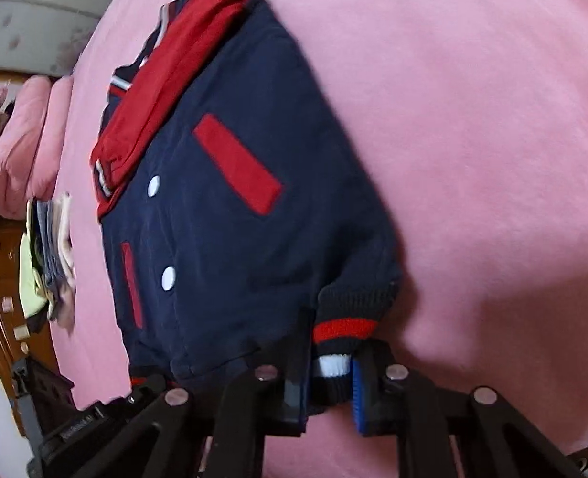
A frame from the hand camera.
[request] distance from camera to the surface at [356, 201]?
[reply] 108 mm.
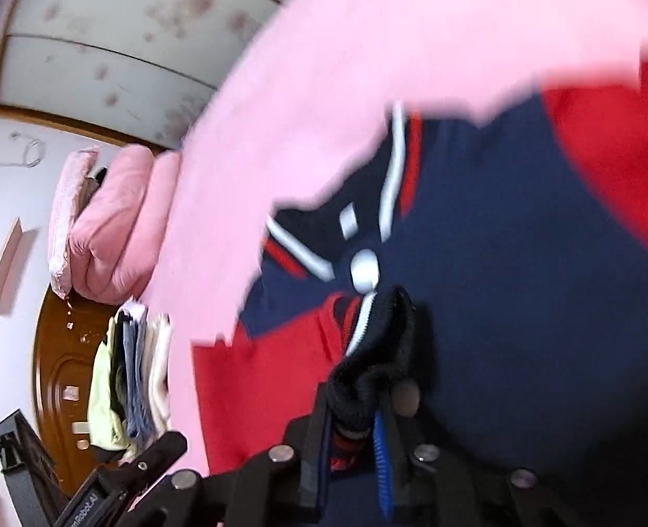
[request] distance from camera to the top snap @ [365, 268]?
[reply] 175 mm.
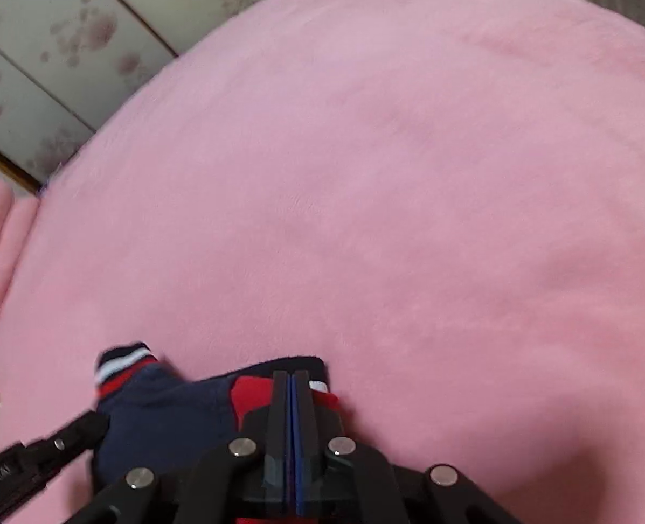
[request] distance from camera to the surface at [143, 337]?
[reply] 227 mm.
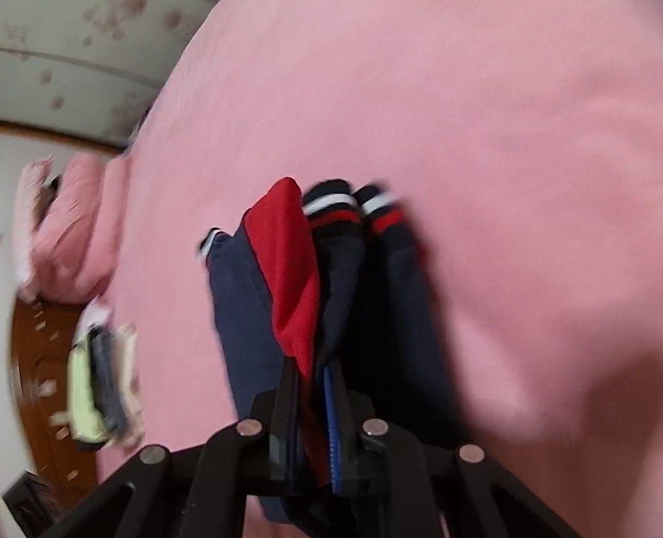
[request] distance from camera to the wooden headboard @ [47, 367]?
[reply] 931 mm.
